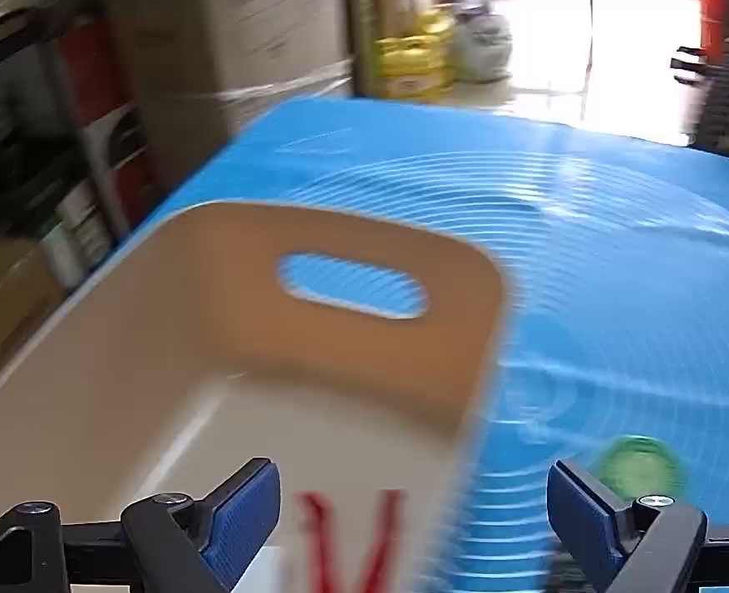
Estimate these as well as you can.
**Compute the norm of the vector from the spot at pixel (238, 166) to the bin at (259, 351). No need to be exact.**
About 28 cm.

